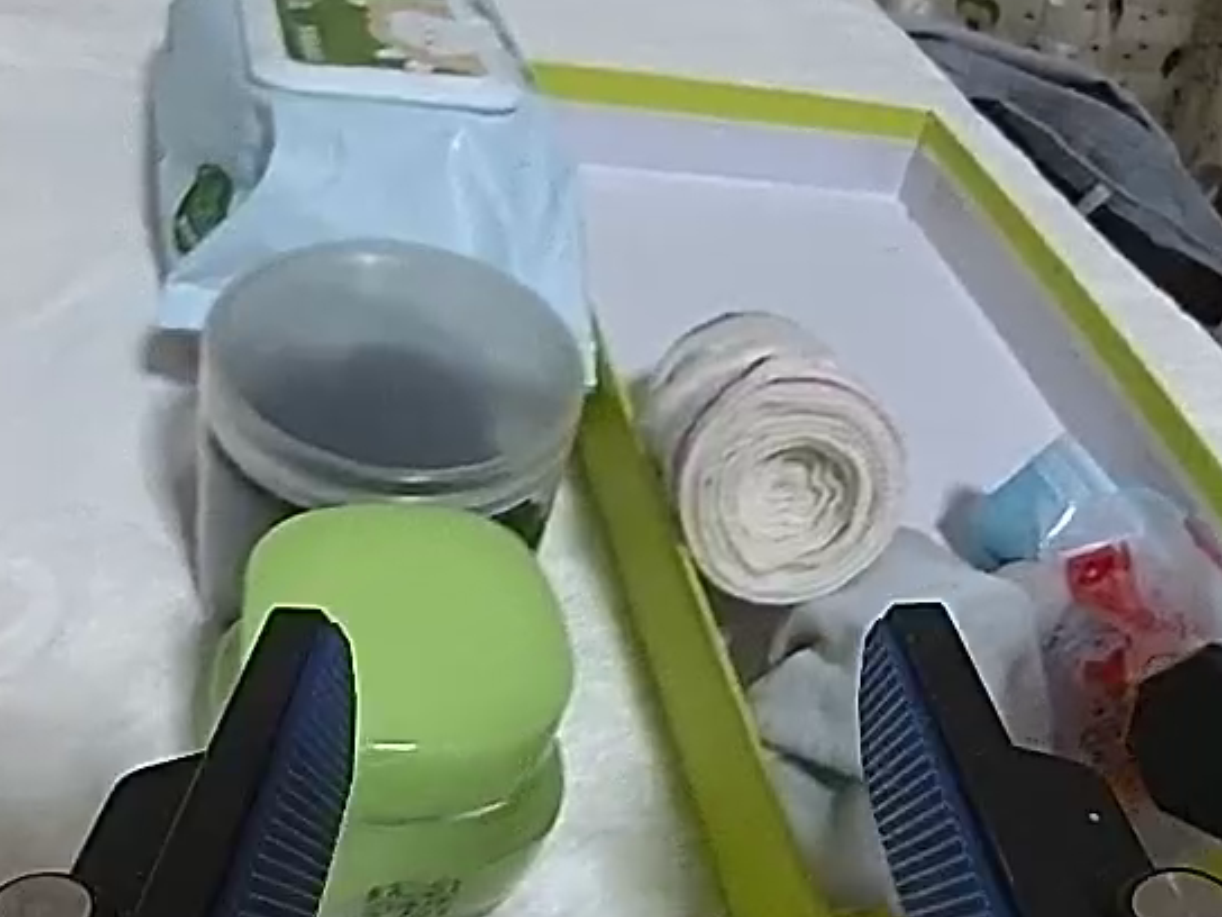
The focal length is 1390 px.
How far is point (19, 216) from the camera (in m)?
0.349
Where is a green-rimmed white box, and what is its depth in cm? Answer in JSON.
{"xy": [868, 225], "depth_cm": 45.0}
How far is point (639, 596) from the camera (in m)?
0.275
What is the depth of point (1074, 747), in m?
0.249
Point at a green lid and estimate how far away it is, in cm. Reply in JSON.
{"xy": [443, 610], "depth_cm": 19.9}
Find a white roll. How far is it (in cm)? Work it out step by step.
Position in the image: (780, 459)
Opposite edges: (672, 496), (885, 411)
Size in pixels = sqrt((885 - 672)^2 + (496 - 411)^2) = 229 px
True size: about 4.3 cm
Distance = focal length * true size / size in pixels = 1390 * 4.3 / 229 = 26.1 cm
